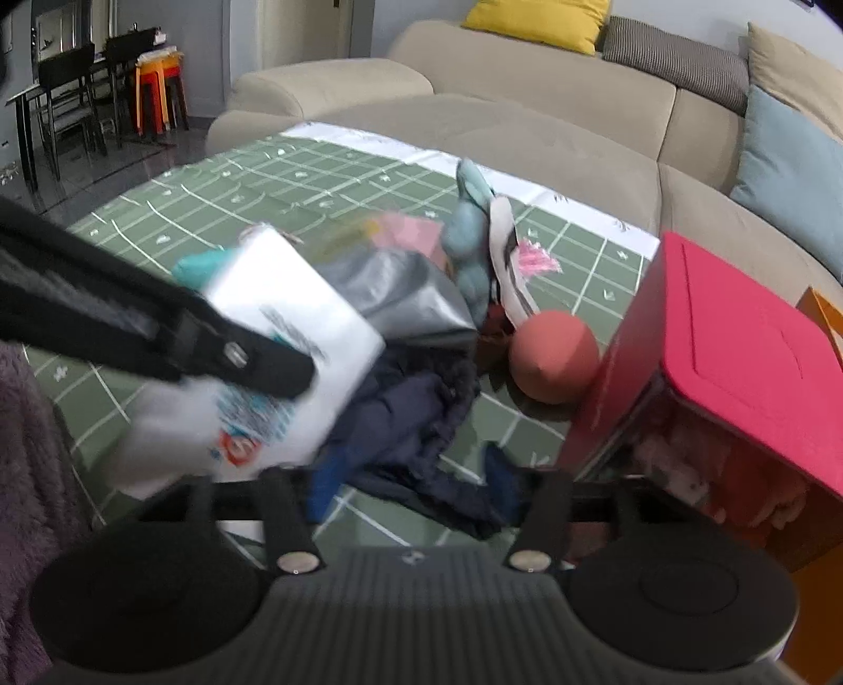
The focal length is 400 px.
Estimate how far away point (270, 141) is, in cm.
53.4
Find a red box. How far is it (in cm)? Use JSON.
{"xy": [706, 341], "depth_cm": 9.8}
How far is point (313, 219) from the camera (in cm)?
34.9
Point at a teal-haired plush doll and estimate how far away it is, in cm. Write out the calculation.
Position in the image: (467, 229)
Edge pixels: (441, 242), (488, 243)
Span in the image = sqrt((488 - 441)**2 + (243 - 242)**2) = 47 px
Real span ~ 2.4 cm
Distance from the camera = focal length * real span / span in the image = 400 * 2.4 / 47 = 20.4 cm
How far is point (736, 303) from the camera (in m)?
0.118
